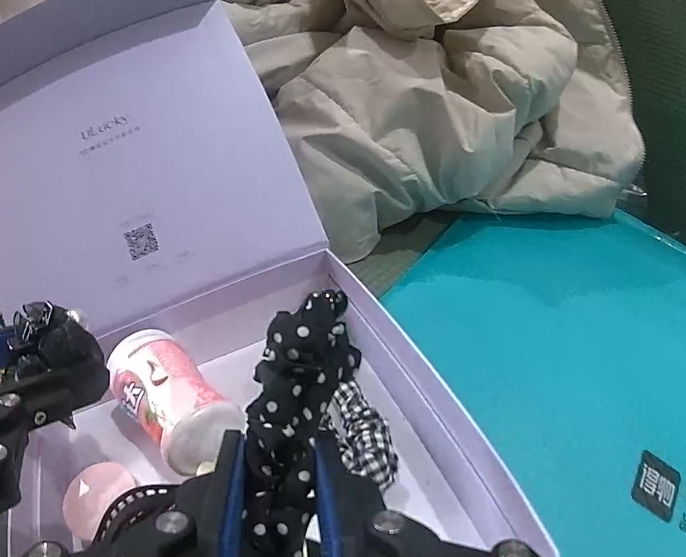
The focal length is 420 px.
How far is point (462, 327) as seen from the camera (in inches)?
11.40

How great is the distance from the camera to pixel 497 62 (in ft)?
0.964

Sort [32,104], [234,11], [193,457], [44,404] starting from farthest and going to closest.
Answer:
1. [234,11]
2. [32,104]
3. [193,457]
4. [44,404]

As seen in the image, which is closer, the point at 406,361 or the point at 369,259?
the point at 406,361

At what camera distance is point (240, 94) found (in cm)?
26.6

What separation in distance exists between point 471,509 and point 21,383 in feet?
0.666

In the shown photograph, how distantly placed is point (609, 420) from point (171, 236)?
307 mm

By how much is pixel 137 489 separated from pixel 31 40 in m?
0.315

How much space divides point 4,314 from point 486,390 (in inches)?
12.64

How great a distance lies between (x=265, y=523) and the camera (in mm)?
93

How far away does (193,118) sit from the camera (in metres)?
0.255

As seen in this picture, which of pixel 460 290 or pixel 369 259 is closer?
pixel 460 290

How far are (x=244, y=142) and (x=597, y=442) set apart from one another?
0.297m

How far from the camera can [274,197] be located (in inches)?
10.41

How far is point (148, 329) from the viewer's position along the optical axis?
23.6 cm

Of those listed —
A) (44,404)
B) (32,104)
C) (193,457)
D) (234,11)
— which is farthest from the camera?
(234,11)

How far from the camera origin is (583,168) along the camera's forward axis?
1.151 feet

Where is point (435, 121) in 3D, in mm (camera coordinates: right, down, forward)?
(74, -122, 304)

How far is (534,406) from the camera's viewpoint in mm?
235

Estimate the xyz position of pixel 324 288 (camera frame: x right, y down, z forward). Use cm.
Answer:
(-1.3, 0.7, 28.7)

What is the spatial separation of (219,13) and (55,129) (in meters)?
0.152

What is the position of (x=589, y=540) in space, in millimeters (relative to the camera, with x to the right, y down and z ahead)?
(143, 133, 166)

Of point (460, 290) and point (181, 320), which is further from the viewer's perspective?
point (460, 290)
